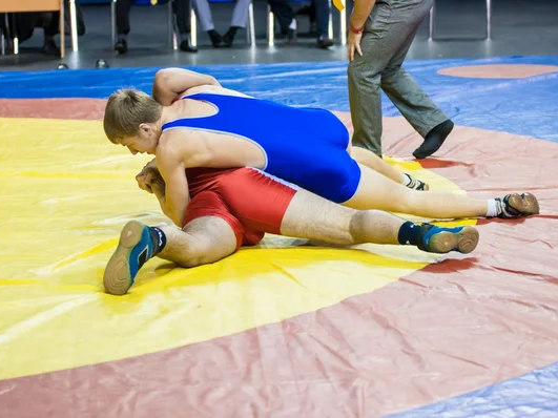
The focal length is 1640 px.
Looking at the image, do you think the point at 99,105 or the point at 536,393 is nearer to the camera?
the point at 536,393

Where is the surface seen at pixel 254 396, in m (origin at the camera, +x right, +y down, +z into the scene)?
(-0.06, 0.43, 3.77)

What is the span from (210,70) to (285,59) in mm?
1636

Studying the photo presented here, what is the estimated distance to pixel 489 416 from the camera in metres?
3.56

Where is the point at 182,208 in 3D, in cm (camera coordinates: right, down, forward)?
(-33, 0, 555)

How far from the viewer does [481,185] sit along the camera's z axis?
7180 millimetres

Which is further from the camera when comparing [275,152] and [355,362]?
[275,152]

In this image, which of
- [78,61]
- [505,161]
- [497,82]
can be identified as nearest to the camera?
[505,161]

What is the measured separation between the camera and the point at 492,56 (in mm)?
14794

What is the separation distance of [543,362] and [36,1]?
11.9m

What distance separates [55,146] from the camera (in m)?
8.88

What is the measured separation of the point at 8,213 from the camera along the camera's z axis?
6612mm

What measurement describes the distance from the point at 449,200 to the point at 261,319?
1.70m

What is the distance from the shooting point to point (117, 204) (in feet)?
22.7

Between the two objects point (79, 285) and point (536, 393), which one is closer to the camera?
point (536, 393)

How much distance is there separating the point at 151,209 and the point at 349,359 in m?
2.79

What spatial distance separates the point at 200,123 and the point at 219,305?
0.98 metres

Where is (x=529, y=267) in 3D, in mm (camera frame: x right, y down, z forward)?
(786, 183, 5158)

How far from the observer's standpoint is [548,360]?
13.1 feet

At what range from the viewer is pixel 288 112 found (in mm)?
5777

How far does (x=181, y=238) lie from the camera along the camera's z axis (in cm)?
514

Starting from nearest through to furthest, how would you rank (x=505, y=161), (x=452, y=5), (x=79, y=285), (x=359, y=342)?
1. (x=359, y=342)
2. (x=79, y=285)
3. (x=505, y=161)
4. (x=452, y=5)

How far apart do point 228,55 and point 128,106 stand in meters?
10.8
